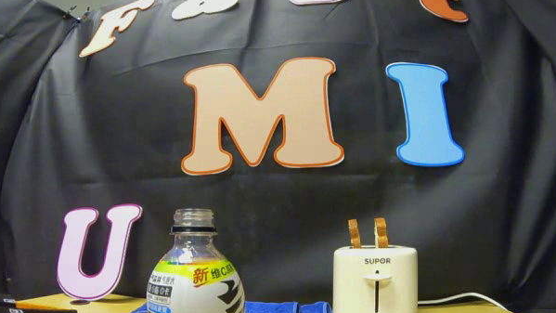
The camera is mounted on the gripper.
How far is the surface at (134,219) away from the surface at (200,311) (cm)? 68.8 cm
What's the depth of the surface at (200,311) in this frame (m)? 0.137 m
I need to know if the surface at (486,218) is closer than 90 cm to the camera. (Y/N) Y
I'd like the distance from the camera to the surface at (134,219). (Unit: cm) 72.5 cm
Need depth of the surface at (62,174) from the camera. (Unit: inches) 32.2 in
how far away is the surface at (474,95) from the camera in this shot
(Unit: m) 0.650 m
